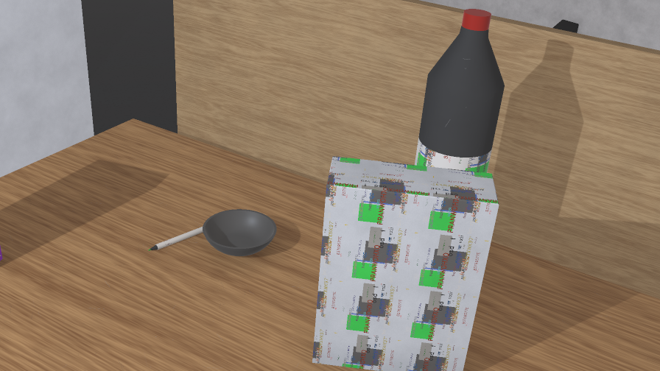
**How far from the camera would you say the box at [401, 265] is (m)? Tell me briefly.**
Looks like 0.662 m.

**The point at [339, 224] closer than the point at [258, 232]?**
yes

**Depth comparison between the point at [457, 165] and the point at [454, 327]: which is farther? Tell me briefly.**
The point at [457, 165], by depth.

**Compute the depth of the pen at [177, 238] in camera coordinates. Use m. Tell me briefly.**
Somewhere near 0.898 m.

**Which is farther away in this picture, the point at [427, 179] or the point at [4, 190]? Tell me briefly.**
The point at [4, 190], I'd say.

